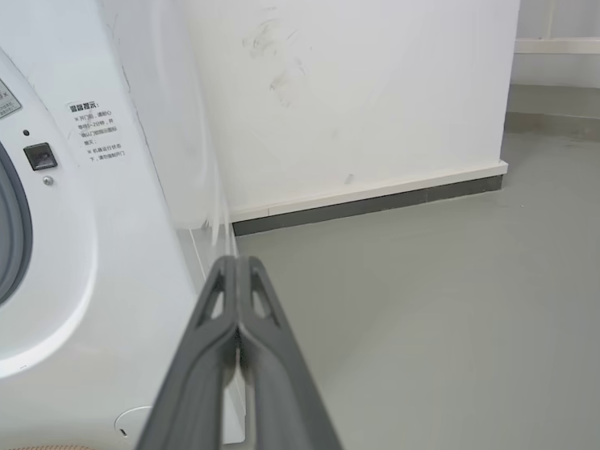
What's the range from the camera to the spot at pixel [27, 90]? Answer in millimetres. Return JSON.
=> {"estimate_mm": 289}
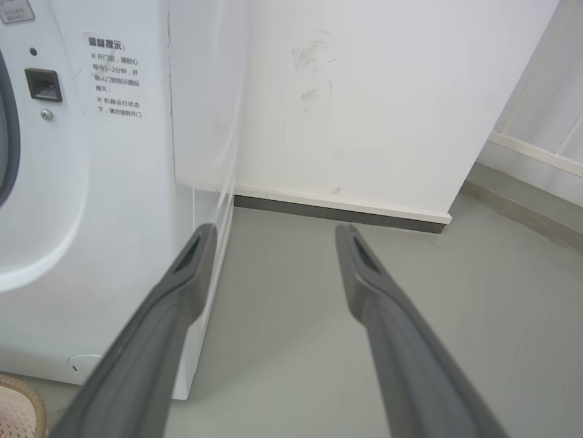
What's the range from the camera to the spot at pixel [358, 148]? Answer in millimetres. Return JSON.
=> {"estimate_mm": 853}
